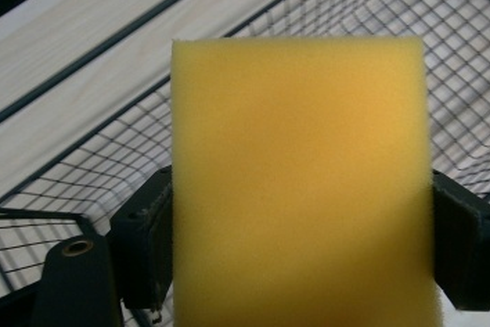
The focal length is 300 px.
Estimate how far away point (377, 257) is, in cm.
7.6
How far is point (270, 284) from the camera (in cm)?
7.4
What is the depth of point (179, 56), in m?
0.08
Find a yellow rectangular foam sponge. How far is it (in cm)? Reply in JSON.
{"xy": [301, 182], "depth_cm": 7.5}
